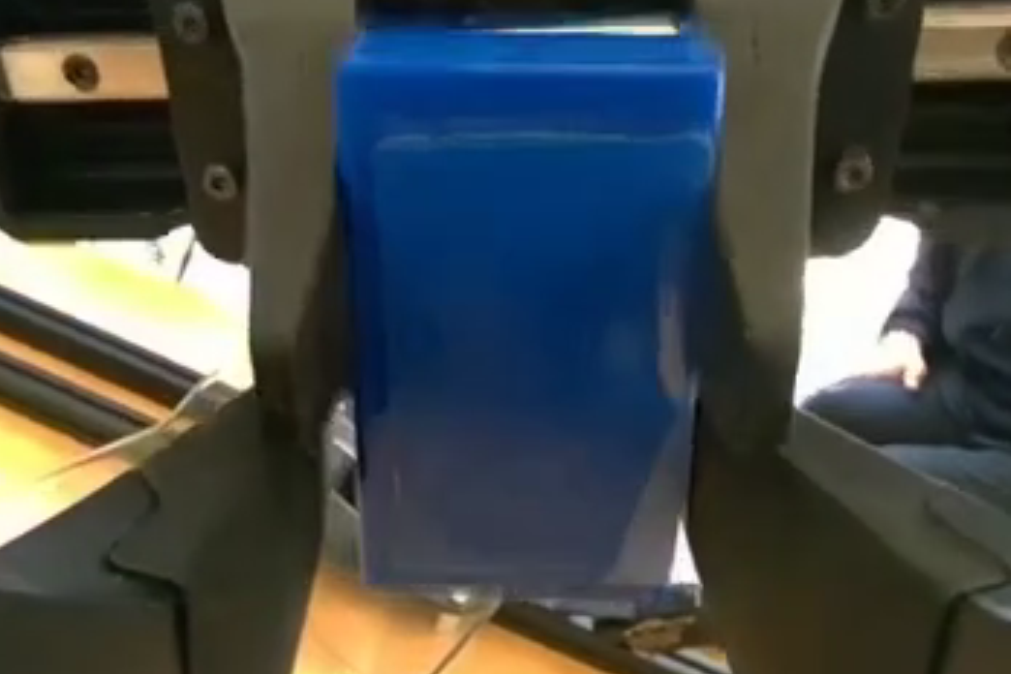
### What depth does the camera see the blue block at in m? A rough figure will do. Just the number.
0.08

### Tell me how wide the blue block is. Give it in m. A rough figure will do. Just the number.
0.03

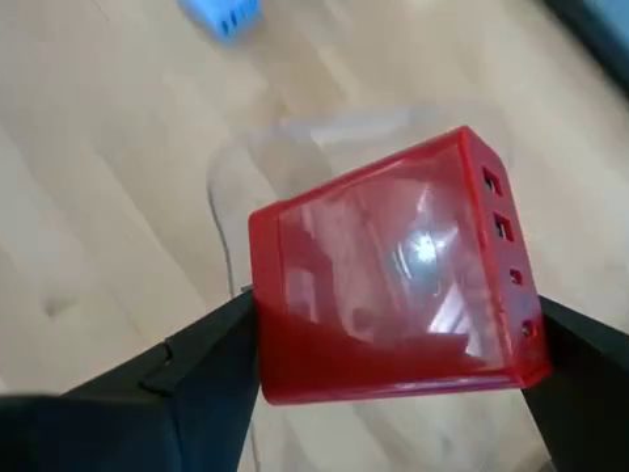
### What depth does the camera see the red block at in m? A rough figure will do. Just the number.
0.08

### Tell me how wide the red block is. Give it in m. A rough figure will do. Just the number.
0.06

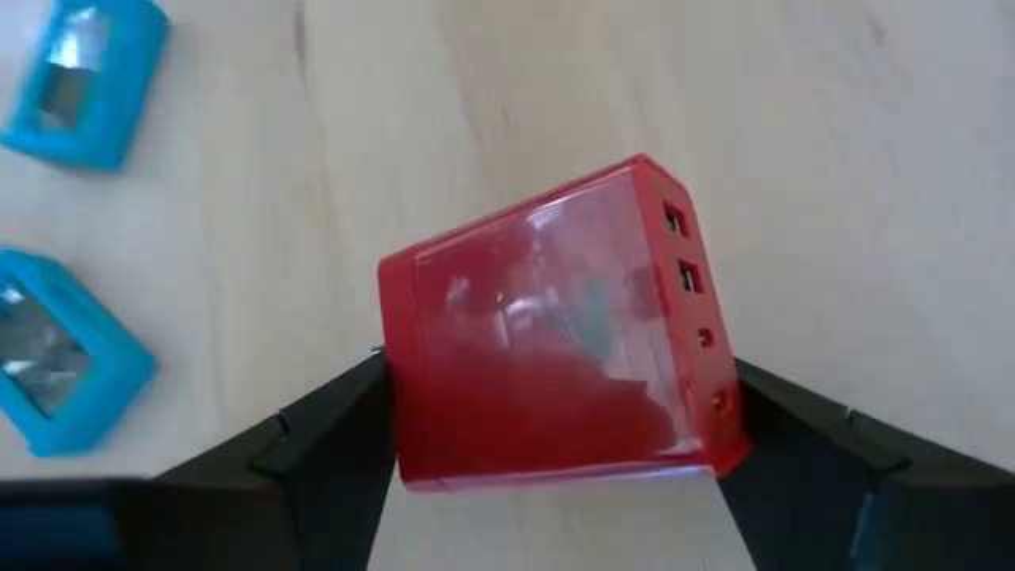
### What depth does the camera see the red block at in m? A rough figure will do. Just the number.
0.08

